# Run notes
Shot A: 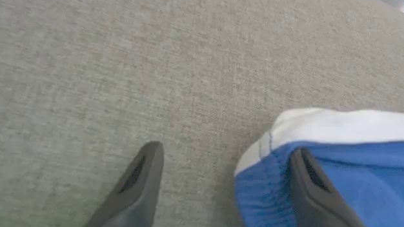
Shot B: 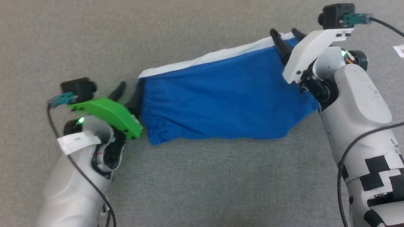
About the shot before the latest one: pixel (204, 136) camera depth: 11.8 centimeters
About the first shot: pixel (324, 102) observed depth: 15.2 centimeters
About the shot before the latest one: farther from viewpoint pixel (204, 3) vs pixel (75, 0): pixel (204, 3)
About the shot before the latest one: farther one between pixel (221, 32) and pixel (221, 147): pixel (221, 32)
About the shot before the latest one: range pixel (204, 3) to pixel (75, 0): 5.9 centimeters
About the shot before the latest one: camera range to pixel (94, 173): 9.8 centimeters
